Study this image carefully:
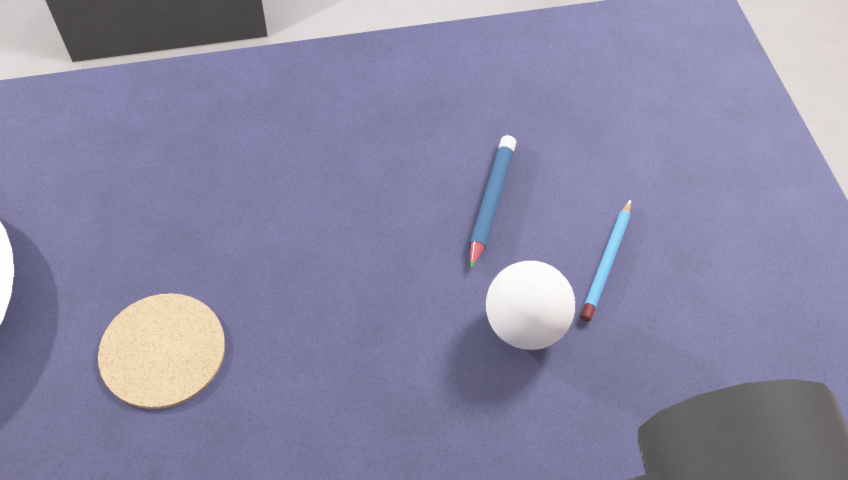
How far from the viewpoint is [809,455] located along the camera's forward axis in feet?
1.082

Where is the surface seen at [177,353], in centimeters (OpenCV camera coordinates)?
(-18.6, 8.6, 67.4)

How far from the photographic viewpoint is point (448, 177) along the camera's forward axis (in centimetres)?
77.3

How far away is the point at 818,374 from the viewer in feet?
2.246

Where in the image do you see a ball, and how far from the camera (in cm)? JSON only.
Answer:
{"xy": [530, 305], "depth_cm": 63.8}

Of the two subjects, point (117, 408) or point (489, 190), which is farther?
point (489, 190)

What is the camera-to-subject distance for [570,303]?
652 mm

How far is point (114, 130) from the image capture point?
31.10 inches

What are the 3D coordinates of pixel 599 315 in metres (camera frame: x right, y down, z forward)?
(0.139, 0.060, 0.706)

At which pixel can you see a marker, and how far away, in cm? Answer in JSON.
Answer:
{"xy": [491, 197], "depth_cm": 74.7}

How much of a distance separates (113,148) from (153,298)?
0.528ft

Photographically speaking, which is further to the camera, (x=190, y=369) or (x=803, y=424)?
(x=190, y=369)

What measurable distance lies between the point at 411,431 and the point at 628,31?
45.9 cm

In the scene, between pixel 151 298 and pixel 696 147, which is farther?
pixel 696 147

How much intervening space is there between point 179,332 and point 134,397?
0.059 metres

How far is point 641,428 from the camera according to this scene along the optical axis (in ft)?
1.225

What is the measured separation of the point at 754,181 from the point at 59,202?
0.596m

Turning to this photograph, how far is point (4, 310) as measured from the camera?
66.9 centimetres

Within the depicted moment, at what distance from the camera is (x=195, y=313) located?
2.272ft
